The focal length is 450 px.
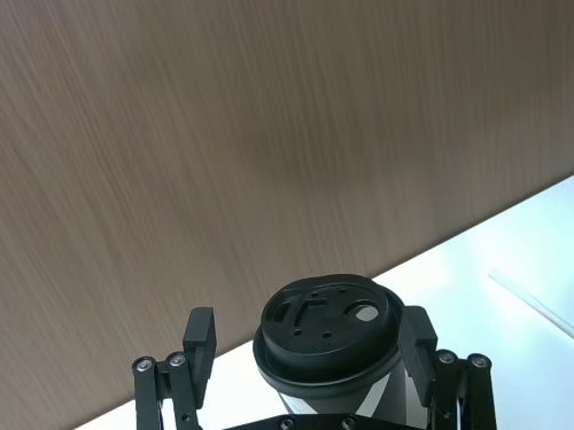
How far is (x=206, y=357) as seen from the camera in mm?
162

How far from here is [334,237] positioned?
1.436 ft

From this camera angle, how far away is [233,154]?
0.374m

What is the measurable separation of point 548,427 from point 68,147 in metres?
0.366

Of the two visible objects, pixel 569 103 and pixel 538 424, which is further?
pixel 569 103

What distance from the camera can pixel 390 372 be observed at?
22.8 centimetres

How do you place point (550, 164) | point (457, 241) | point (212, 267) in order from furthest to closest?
1. point (550, 164)
2. point (457, 241)
3. point (212, 267)

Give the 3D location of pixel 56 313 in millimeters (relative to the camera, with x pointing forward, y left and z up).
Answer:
(348, 178, -77)

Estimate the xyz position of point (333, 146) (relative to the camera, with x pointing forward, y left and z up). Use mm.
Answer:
(410, -42, 62)

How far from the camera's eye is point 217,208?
38.0 centimetres

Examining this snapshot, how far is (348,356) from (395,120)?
273 millimetres

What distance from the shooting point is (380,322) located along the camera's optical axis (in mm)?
230

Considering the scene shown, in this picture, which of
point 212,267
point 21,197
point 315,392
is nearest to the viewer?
point 315,392

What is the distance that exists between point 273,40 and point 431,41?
6.23 inches

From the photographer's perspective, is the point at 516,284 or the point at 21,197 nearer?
the point at 21,197

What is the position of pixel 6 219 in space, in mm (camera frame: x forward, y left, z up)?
(318, 198, -3)

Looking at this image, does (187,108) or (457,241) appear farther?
(457,241)

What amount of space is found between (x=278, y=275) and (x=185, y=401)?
279 millimetres

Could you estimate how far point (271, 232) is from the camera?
0.407 metres

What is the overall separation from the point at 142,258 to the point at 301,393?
19.6 centimetres

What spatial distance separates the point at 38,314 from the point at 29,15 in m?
0.212

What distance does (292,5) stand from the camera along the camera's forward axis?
1.186 ft

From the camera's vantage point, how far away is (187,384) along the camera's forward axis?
148 mm
